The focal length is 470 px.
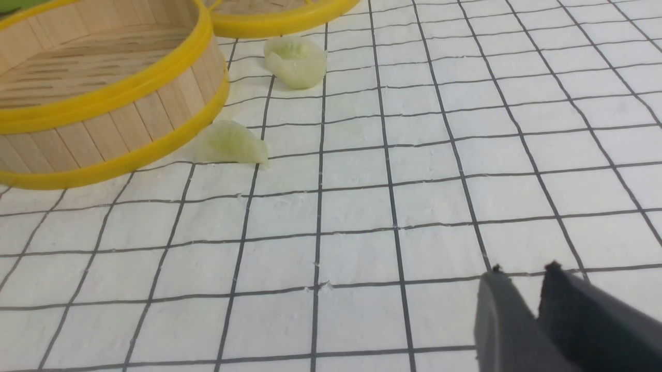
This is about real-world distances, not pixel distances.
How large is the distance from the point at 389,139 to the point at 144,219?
18.9 centimetres

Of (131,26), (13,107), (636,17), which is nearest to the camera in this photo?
(13,107)

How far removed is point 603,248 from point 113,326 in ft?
0.94

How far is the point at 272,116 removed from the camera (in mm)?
407

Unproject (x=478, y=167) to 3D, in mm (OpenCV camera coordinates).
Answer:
(97, -19, 332)

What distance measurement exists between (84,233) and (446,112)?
286 mm

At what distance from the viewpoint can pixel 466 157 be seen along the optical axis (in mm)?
340

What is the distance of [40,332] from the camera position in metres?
0.27

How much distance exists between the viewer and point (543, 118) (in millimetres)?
364

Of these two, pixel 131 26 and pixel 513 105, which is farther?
pixel 131 26

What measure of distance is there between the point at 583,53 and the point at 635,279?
9.87 inches

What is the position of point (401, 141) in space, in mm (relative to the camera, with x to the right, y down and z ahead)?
(47, -42, 364)

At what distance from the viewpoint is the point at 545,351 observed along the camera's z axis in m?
0.08

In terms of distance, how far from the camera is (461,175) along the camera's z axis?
328 mm

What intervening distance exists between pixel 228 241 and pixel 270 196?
0.05 m

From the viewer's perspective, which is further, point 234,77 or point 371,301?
point 234,77

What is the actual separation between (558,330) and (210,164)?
313 mm

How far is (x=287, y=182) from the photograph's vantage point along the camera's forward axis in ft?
1.13

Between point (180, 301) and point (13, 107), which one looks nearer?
point (180, 301)

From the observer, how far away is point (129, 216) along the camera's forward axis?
0.33 metres

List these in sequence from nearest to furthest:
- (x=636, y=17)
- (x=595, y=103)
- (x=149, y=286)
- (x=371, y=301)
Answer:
1. (x=371, y=301)
2. (x=149, y=286)
3. (x=595, y=103)
4. (x=636, y=17)

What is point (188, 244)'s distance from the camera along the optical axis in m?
0.31

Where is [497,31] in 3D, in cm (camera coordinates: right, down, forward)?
(15.7, -16.4, 47.3)
